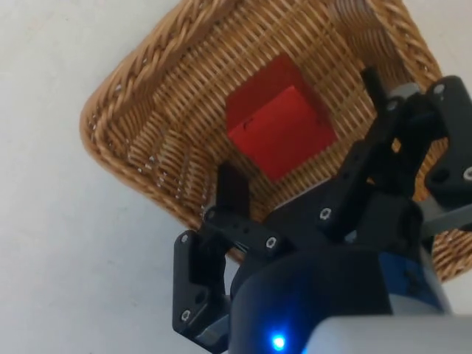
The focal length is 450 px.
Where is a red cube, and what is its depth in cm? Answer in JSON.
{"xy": [281, 125], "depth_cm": 26.4}
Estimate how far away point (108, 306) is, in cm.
48.2
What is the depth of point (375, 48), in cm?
26.9
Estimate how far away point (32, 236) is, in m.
0.414
